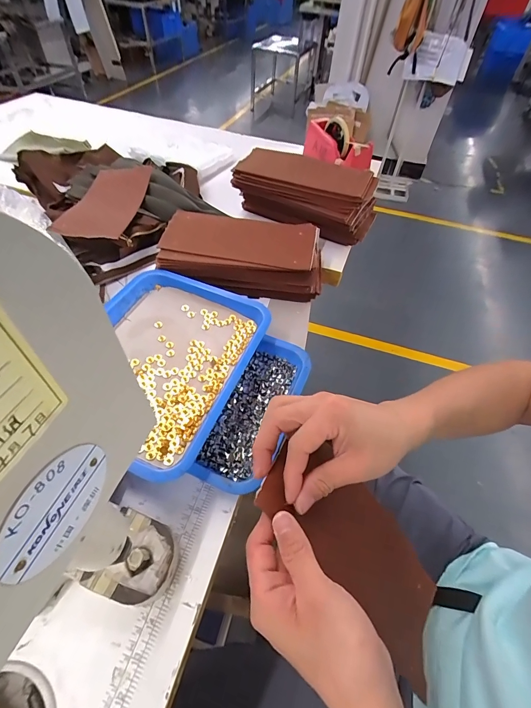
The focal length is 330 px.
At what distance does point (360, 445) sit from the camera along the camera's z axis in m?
0.271

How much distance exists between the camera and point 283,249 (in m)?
0.599

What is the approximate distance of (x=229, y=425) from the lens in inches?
16.82

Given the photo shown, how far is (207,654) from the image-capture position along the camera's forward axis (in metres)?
0.483

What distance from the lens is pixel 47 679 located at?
0.940ft

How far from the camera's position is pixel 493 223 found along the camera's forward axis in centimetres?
225.3

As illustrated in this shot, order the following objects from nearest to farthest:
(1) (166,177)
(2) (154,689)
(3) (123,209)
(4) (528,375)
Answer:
(2) (154,689)
(4) (528,375)
(3) (123,209)
(1) (166,177)

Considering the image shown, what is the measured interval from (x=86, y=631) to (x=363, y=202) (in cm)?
67.6

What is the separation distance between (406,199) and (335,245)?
1.795 metres

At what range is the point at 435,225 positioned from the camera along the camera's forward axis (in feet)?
6.247

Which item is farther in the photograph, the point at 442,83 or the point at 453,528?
the point at 442,83

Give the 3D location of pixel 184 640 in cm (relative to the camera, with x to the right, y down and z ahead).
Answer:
(-7.4, 26.2, 30.6)

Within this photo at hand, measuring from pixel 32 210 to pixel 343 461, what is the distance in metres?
0.586

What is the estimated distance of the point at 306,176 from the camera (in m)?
0.683

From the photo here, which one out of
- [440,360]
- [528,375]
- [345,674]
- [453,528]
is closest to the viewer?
[345,674]

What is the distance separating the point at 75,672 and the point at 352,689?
0.250m

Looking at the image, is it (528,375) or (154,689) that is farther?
(528,375)

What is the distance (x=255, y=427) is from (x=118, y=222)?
42.6 cm

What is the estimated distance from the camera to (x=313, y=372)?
4.816 feet

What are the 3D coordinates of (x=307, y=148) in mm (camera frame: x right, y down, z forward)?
(108, -531, 862)

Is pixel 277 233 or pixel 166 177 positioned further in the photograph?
pixel 166 177

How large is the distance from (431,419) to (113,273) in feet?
1.730

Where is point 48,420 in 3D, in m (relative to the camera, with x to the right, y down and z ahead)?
(-0.074, 0.023, 0.114)
